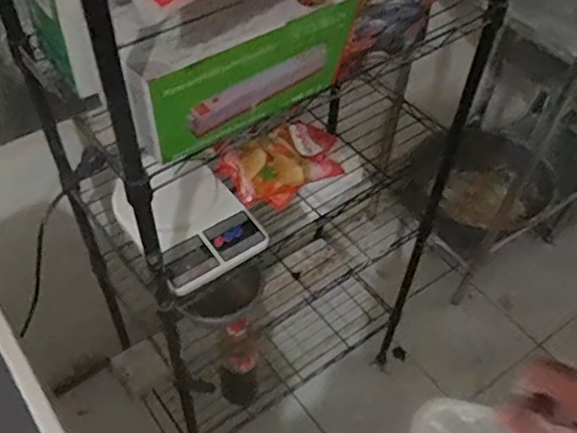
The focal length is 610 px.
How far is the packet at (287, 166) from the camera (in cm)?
90.3
